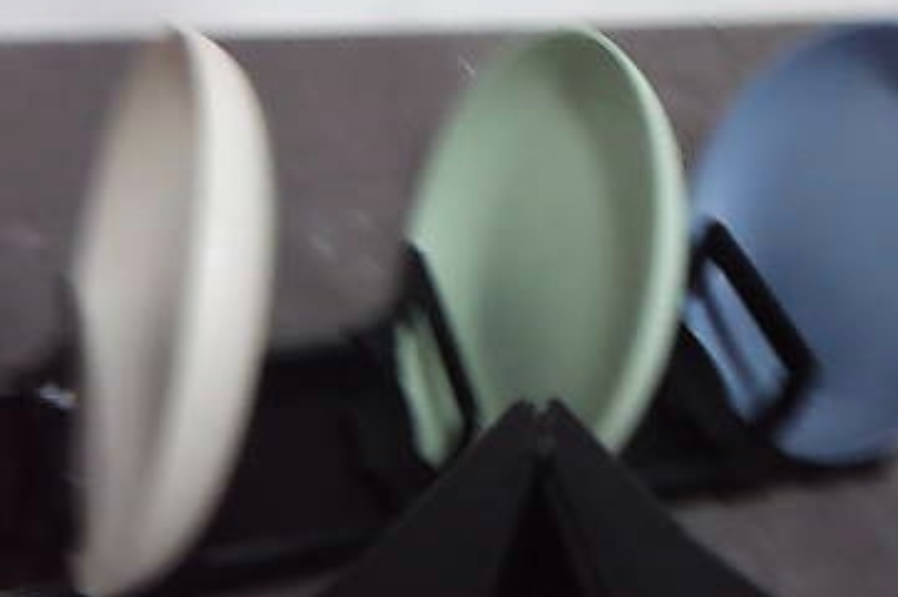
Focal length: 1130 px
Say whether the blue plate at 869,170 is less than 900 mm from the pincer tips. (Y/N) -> Y.
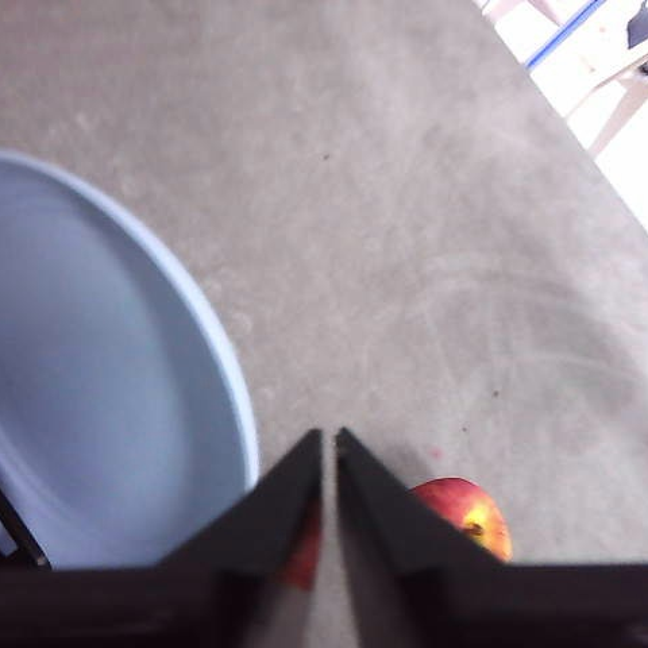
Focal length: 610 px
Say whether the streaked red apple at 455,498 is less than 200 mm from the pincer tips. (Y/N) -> N.
